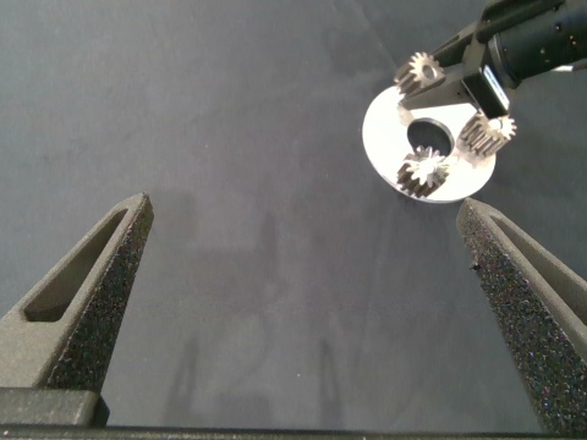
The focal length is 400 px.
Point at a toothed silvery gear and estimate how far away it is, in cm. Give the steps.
Pixel: (488, 133)
Endpoints: (469, 150), (503, 116)
Size in pixels = √((503 - 469)² + (150 - 116)²) = 48 px
Real size ≈ 4.1 cm
Distance = focal length · real size / size in pixels = 400 · 4.1 / 48 = 34.2 cm
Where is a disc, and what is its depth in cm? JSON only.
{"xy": [388, 117], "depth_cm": 40.2}
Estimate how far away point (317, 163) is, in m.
0.384
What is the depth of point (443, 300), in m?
0.347
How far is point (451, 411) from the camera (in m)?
0.313
